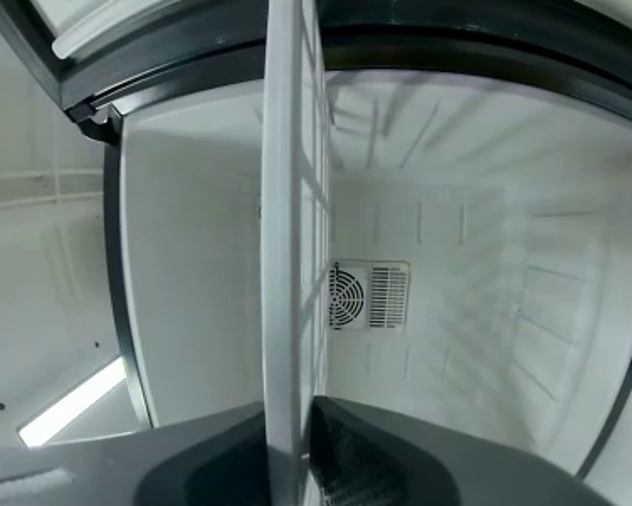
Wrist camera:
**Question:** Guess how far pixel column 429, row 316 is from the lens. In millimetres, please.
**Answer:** I'd estimate 342 mm.

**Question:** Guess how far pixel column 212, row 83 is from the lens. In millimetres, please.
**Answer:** I'd estimate 150 mm.

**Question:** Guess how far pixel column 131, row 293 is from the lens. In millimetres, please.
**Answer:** I'd estimate 179 mm.

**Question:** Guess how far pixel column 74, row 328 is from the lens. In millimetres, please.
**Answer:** I'd estimate 1764 mm.

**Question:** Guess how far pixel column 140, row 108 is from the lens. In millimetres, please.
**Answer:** I'd estimate 162 mm.

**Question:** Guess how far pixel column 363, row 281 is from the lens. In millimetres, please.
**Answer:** I'd estimate 345 mm.

